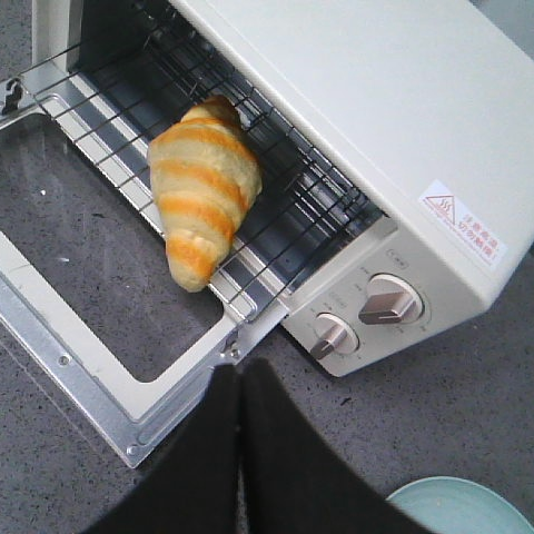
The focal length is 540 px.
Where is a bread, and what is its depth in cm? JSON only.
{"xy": [205, 175], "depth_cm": 36.3}
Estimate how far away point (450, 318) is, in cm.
30.7
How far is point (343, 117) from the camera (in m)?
0.306
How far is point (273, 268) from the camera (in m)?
0.438
